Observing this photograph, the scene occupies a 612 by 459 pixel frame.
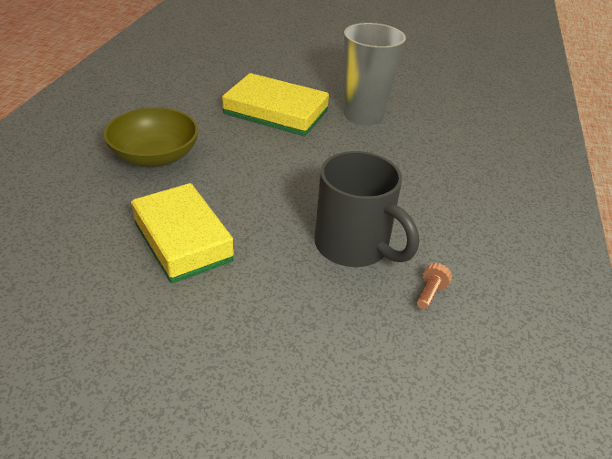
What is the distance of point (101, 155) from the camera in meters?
0.62

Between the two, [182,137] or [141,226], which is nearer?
[141,226]

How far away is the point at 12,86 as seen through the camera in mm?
2039

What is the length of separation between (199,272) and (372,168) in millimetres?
180

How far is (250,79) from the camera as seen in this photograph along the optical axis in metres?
0.72

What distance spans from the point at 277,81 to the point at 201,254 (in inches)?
12.75

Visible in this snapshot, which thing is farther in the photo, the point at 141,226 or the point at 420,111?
the point at 420,111

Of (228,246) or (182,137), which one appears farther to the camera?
(182,137)

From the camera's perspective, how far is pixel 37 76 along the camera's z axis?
210.7 centimetres

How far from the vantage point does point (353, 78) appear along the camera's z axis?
66.6 centimetres

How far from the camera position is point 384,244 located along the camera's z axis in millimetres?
503

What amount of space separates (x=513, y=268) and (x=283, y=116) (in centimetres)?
31.0

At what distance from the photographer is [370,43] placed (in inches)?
27.26

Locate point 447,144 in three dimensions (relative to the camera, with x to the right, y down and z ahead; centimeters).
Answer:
(16.8, -10.1, 68.1)

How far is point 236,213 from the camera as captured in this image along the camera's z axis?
0.56m

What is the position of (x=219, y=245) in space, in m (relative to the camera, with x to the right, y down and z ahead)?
(-0.074, 0.014, 0.487)

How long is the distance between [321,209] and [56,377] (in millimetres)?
244
